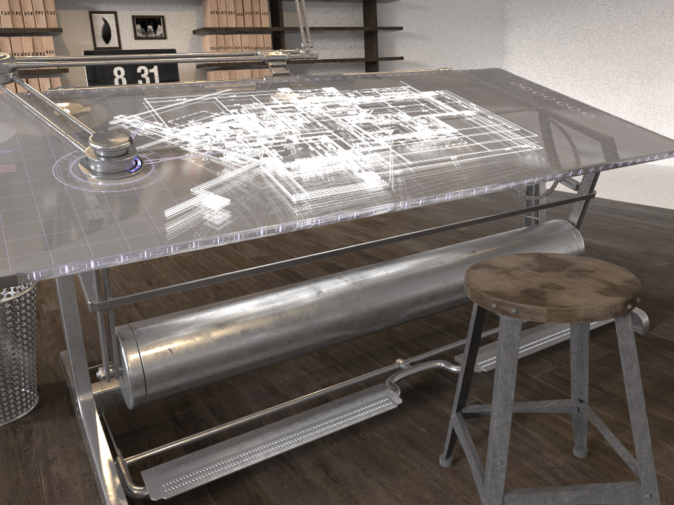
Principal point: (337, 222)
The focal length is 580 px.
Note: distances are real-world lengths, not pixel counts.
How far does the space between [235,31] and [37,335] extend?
125 inches

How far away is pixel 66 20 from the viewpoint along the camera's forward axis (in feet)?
14.2

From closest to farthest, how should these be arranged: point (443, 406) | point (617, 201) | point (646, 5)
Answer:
point (443, 406), point (617, 201), point (646, 5)

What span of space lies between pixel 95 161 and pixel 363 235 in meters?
2.26

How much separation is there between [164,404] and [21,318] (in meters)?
0.47

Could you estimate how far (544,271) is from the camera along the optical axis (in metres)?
1.14

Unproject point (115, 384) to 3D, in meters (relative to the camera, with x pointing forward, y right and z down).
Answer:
(1.56, -0.59, 0.44)

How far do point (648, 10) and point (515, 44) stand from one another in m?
1.53

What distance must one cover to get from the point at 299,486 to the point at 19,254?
793mm

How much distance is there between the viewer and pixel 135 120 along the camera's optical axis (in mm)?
1579

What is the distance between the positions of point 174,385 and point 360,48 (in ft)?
15.7

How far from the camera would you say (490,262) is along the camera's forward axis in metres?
1.22

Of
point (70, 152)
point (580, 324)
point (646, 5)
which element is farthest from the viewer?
point (646, 5)

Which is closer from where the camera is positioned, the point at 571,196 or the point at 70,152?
the point at 70,152

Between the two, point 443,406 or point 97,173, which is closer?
point 97,173

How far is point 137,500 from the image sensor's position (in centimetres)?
132

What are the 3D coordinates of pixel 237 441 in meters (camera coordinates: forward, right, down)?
(1.39, -0.24, 0.52)

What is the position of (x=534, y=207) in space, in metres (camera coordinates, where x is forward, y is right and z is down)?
(1.89, 0.64, -0.05)

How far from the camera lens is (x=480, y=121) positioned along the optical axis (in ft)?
6.25

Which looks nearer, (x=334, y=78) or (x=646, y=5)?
(x=334, y=78)

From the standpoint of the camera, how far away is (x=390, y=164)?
1.52 m

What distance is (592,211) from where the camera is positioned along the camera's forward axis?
3.70m

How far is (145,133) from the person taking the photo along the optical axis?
151 centimetres
